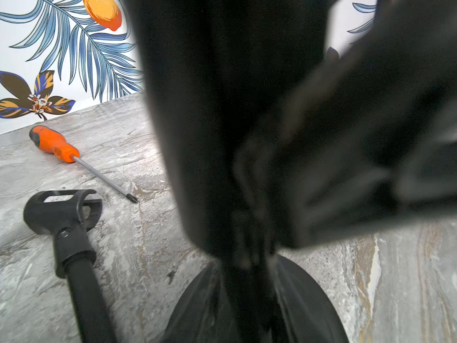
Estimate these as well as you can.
**Do I correct left or right to get aligned with the screwdriver?**
left

**How far does the TCP still need to travel forward to reach the level of the screwdriver? In cm, please.**
20.0

